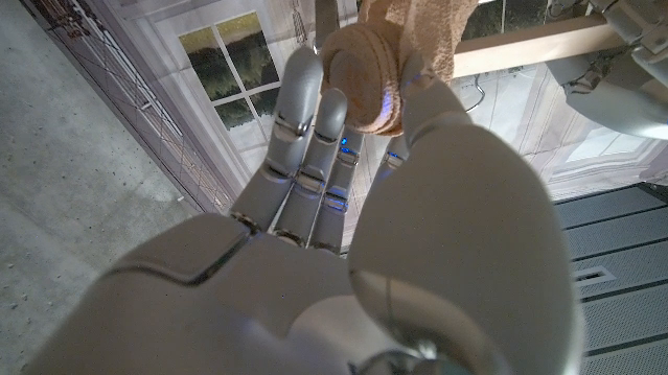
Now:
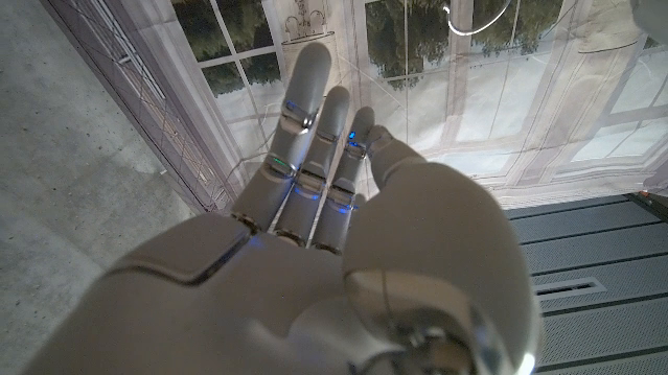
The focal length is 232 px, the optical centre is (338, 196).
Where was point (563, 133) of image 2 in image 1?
[556, 137]
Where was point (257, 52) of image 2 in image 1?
[265, 88]
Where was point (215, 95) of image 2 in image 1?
[228, 128]
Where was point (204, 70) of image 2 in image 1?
[217, 108]
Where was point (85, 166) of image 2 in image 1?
[113, 203]
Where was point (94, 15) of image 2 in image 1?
[120, 71]
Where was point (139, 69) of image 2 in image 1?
[159, 112]
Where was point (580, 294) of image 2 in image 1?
[589, 283]
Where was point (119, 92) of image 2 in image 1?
[142, 134]
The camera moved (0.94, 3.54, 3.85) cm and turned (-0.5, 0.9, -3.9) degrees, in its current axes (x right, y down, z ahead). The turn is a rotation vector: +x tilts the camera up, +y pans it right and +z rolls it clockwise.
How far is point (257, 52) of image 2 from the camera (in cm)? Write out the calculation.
Match in image 1: (265, 88)
Lens distortion: small, but non-square pixels can throw off triangulation
Depth: about 48.7 cm
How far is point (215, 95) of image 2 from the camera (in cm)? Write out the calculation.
Match in image 1: (228, 128)
Lens distortion: small, but non-square pixels can throw off triangulation
Depth: about 53.6 cm
